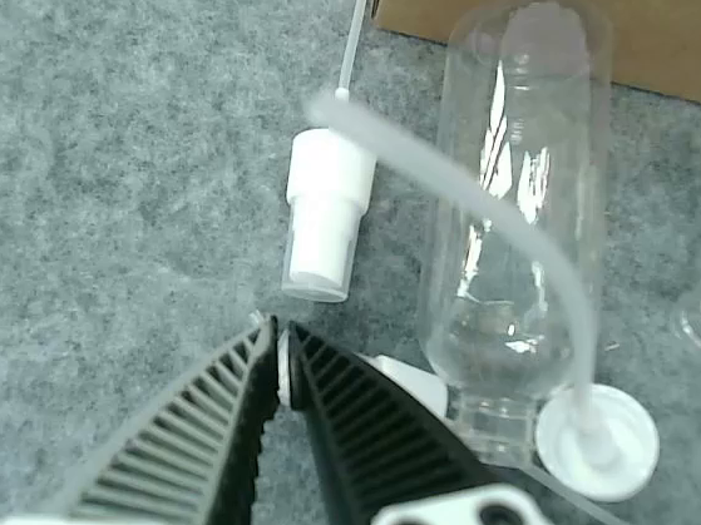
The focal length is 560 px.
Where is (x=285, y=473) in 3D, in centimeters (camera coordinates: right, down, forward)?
(-1.7, 5.5, 14.8)

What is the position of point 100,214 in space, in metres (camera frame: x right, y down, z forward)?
(-0.072, -0.014, 0.163)

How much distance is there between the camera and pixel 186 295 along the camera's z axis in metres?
0.158

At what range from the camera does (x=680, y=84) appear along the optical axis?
0.187 m

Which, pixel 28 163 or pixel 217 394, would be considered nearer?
pixel 217 394

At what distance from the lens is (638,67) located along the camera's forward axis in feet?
0.599

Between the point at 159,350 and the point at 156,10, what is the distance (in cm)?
11.2

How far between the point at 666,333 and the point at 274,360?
11.8 centimetres

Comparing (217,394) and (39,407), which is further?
(39,407)

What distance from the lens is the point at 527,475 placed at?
0.152 m

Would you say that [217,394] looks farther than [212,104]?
No

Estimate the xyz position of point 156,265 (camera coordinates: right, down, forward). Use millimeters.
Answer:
(-56, 1, 160)

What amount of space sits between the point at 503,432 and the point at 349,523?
77 mm

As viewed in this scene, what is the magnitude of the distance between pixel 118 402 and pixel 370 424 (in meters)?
0.082

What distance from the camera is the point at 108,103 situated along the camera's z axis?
0.571ft

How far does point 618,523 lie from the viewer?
15.1cm

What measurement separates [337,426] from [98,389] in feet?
0.268

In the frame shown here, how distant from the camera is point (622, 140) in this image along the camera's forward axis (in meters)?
0.187

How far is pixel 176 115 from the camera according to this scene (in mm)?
175

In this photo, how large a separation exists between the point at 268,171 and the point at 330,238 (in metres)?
0.037

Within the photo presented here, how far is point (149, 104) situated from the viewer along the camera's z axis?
17.5cm
